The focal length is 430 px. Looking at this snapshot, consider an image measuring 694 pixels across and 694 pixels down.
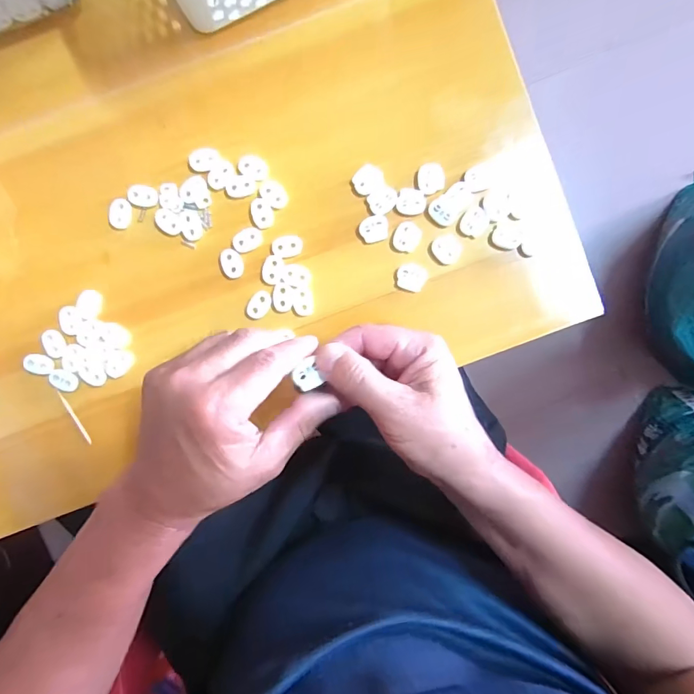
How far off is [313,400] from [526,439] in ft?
2.29

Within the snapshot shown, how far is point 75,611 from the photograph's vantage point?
245 mm

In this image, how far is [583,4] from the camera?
3.307 ft

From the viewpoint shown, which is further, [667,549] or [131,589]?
[667,549]

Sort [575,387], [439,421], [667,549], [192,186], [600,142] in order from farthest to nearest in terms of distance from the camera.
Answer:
[600,142]
[575,387]
[667,549]
[192,186]
[439,421]

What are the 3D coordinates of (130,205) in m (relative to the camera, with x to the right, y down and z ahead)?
(-0.171, -0.111, 0.331)

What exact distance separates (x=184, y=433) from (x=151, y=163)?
0.23 metres

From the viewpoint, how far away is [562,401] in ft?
2.74

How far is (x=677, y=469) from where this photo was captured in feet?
2.38

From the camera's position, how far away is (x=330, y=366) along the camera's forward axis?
26.0 centimetres

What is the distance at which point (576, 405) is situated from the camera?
83.9cm

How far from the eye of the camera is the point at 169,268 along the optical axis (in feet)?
1.10

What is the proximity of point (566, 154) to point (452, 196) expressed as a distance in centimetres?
98.9

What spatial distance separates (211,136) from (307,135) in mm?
75

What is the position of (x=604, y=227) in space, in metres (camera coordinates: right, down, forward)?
(0.615, -0.286, 1.042)

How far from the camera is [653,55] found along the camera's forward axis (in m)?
0.95

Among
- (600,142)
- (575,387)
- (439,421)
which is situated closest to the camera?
(439,421)

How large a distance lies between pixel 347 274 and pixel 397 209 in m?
0.06

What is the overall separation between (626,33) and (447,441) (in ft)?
3.90

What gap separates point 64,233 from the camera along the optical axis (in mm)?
336

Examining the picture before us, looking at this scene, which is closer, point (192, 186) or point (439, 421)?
point (439, 421)

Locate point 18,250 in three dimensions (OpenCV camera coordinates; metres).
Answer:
(-0.273, -0.080, 0.347)

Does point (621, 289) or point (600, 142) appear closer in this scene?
point (621, 289)
